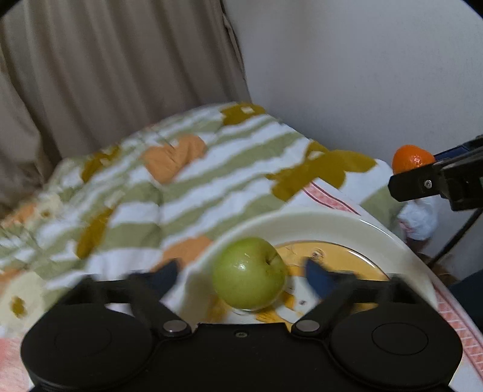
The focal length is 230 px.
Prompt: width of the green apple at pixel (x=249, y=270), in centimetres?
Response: Around 5.1 cm, I'd say.

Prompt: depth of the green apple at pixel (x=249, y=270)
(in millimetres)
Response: 145 mm from the camera.

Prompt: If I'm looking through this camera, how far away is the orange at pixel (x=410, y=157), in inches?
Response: The orange at pixel (x=410, y=157) sits about 4.7 in away.

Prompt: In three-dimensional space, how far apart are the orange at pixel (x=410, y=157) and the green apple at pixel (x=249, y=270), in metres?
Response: Around 0.136 m.

